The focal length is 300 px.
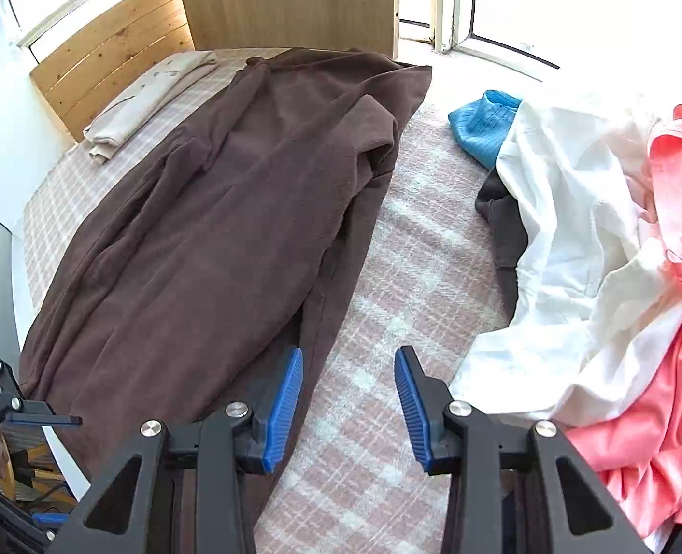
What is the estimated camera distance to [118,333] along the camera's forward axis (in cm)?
20.2

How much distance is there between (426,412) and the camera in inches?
3.01

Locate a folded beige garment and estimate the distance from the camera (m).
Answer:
[149,98], 0.354 m

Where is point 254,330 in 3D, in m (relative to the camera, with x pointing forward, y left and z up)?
(0.190, 0.057, -0.035)

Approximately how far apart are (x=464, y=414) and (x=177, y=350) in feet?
0.64

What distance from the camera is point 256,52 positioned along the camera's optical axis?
41.7 centimetres

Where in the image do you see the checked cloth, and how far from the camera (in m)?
[394,302], 0.187 m

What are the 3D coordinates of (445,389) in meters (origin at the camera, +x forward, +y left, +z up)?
(0.086, -0.033, -0.036)

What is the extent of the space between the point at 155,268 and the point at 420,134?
273 mm

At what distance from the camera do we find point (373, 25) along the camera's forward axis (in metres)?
0.30

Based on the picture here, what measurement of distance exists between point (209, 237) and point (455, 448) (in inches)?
8.98

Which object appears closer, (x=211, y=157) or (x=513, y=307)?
(x=513, y=307)

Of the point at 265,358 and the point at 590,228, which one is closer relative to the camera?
the point at 590,228

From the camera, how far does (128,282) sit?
224mm

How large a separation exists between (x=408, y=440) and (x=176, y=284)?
20.4 centimetres

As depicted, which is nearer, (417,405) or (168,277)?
(417,405)

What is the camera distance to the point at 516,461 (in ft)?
0.20

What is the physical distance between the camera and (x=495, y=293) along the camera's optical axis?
0.18 m

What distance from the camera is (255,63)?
32.3cm
